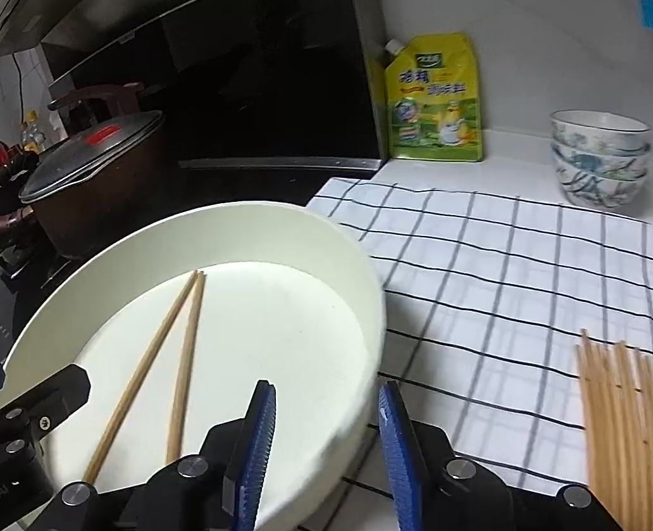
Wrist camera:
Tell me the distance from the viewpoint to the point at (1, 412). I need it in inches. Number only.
3.7
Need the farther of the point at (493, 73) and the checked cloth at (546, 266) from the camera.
point at (493, 73)
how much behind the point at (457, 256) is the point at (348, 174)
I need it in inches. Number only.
7.4
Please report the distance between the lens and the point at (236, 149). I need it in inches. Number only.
24.6
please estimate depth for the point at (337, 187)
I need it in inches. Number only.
17.8
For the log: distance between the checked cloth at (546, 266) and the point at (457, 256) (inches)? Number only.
3.3
